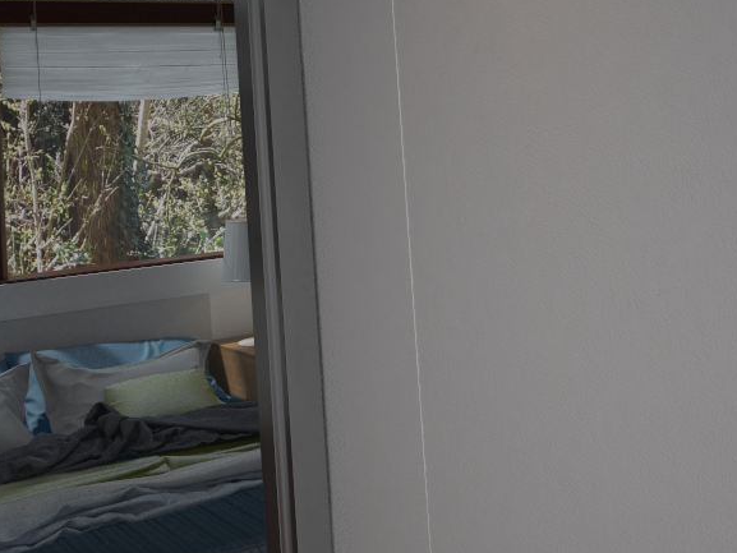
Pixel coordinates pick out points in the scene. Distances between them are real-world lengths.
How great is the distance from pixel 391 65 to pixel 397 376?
13.7 inches

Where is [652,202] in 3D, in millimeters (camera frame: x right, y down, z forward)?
(229, -59, 894)

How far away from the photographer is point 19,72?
5.22 meters

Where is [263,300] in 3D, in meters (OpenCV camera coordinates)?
(-0.13, 0.03, 1.44)

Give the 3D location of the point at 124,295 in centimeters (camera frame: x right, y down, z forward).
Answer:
(-115, 8, 546)

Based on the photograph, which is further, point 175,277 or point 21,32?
point 175,277

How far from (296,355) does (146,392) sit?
3412 mm

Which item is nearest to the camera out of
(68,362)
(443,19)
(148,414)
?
(443,19)

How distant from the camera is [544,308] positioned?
1.04 m

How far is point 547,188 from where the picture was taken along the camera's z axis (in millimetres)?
1009

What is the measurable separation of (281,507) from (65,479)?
2.60 meters

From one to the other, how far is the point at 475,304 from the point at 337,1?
0.42 metres

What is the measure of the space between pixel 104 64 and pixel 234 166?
0.86 meters

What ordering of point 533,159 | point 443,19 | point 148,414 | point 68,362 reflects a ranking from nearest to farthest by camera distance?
point 533,159 → point 443,19 → point 148,414 → point 68,362

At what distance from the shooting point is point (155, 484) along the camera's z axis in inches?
148

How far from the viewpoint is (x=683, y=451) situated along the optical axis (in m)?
0.91

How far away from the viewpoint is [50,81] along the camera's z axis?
17.4 ft

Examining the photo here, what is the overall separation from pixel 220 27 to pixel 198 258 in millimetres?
1183

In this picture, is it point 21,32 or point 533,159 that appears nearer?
point 533,159

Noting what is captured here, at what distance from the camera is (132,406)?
15.3 feet

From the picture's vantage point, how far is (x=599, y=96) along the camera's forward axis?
3.05 feet

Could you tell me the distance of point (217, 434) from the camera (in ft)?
13.8

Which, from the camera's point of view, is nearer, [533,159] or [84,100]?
[533,159]
